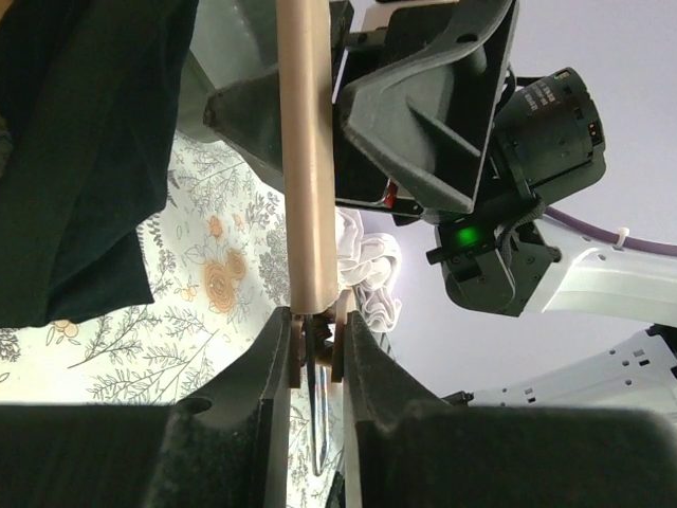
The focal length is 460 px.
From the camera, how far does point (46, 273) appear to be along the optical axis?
18.7cm

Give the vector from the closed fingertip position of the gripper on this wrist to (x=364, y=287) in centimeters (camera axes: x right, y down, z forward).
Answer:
(4.7, 3.2, 57.7)

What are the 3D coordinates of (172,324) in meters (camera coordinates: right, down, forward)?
(-0.112, 0.048, 0.304)

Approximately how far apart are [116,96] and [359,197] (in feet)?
0.393

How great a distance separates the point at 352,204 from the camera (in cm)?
21.6

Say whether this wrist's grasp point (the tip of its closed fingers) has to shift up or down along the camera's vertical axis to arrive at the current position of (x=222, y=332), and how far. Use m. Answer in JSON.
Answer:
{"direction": "down", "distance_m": 0.041}

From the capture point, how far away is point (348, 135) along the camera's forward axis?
132 mm

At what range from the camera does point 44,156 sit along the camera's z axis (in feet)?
0.598

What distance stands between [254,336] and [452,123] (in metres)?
0.273

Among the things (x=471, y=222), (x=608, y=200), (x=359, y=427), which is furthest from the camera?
(x=608, y=200)

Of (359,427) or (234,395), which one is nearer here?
(359,427)

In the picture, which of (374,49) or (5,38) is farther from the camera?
(374,49)

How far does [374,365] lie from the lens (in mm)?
95

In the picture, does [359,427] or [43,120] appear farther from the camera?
[43,120]

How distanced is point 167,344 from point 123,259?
0.249 ft

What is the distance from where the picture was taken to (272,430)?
6.9cm

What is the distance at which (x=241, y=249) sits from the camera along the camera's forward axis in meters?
0.427

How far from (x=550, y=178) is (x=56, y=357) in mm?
290

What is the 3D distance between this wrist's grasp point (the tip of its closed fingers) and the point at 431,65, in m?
0.095

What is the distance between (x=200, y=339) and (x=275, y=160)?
19.0cm

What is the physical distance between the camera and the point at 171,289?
0.314 meters

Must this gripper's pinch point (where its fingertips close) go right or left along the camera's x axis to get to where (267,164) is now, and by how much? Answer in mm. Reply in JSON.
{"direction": "left", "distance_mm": 22}

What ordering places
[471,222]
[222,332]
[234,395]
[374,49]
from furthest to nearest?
[222,332] → [471,222] → [374,49] → [234,395]

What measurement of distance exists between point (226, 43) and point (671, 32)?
59.5cm

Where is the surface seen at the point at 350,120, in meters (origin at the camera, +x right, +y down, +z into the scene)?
(0.003, -0.037, 0.127)

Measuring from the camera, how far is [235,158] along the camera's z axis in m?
0.473

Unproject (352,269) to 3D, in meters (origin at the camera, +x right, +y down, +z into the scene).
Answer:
(0.020, 0.023, 0.676)
